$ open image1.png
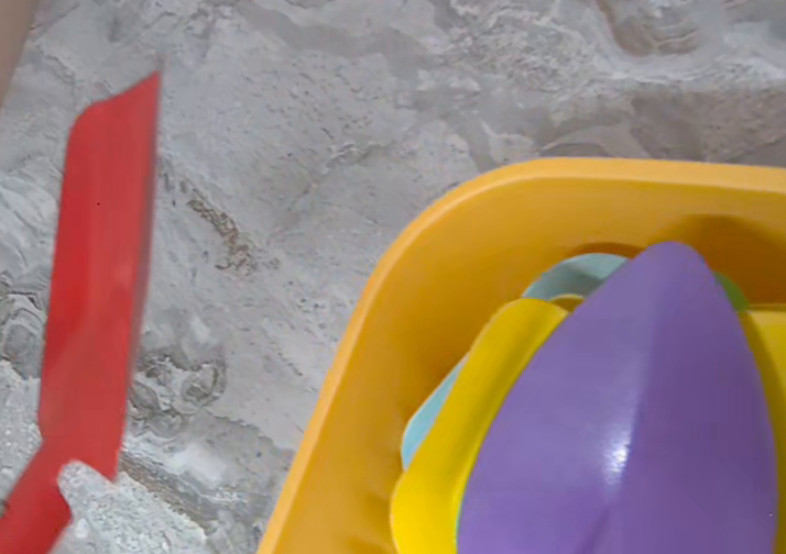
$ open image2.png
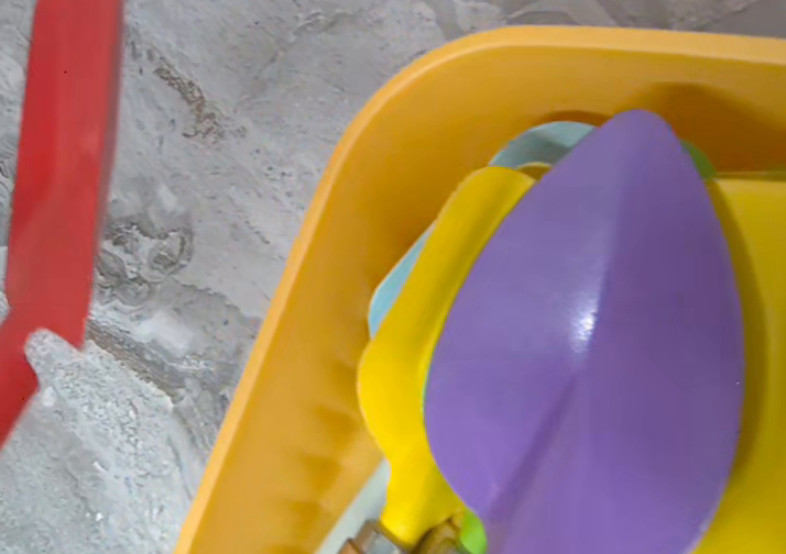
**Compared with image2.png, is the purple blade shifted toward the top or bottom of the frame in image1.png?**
bottom

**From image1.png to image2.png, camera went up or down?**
down

